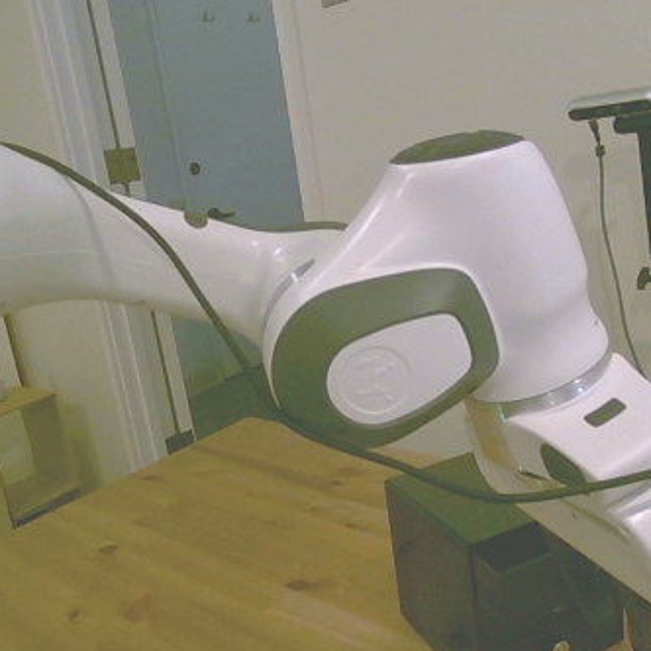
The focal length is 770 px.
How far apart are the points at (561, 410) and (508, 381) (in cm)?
3.1
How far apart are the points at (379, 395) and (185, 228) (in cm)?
16.4
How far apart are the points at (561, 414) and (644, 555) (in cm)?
7.7
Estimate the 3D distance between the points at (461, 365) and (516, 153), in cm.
10.2
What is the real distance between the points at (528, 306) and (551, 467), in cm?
8.3
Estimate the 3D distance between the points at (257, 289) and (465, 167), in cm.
15.5
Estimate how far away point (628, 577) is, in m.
0.410
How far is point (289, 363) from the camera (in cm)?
35.8
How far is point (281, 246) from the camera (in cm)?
45.7
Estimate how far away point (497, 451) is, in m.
0.423
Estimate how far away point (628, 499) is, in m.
0.369
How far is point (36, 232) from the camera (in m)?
0.372
